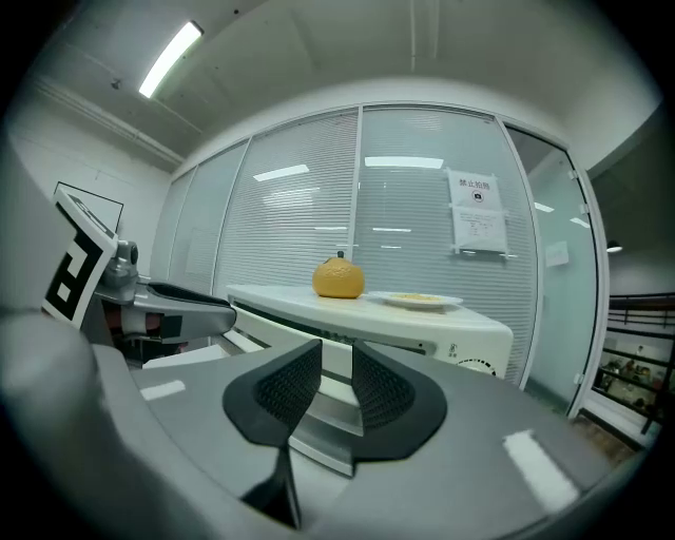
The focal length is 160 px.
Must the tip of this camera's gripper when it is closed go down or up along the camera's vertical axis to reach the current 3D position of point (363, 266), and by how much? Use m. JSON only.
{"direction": "up", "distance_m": 0.047}

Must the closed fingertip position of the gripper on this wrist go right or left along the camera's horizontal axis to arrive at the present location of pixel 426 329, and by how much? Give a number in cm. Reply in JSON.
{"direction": "right", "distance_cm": 8.4}

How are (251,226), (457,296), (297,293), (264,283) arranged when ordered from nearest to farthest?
1. (297,293)
2. (457,296)
3. (264,283)
4. (251,226)

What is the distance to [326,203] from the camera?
883 millimetres

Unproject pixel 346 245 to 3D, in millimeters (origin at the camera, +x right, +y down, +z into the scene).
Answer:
(44, -104, 821)

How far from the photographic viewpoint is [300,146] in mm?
1011

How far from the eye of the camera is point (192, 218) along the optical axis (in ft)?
4.322

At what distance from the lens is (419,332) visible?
12.4 centimetres

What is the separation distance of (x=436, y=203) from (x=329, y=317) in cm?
84.8

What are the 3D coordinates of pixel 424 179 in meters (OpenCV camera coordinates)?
(0.474, -0.467, 0.746)

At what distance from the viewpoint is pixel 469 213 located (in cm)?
65.1

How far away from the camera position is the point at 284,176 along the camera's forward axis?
3.284 ft

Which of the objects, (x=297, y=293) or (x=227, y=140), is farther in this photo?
(x=227, y=140)

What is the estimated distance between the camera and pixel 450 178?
0.697 metres

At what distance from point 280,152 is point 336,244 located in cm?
92.6

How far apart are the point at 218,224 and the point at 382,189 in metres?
1.299

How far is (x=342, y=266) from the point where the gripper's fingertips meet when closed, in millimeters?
174

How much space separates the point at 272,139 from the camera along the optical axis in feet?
3.659

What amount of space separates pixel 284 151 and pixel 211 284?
119.1cm

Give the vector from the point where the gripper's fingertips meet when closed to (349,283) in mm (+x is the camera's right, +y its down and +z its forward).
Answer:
(26, -23, 155)

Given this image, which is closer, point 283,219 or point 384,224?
point 384,224

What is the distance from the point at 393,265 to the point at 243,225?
1059 millimetres

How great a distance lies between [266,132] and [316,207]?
3.598ft

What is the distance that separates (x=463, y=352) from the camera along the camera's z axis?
0.103 meters

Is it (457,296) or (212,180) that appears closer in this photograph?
(457,296)

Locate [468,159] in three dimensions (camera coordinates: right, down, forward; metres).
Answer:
(0.775, -0.625, 0.676)

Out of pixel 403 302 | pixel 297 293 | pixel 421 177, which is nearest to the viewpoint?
pixel 403 302
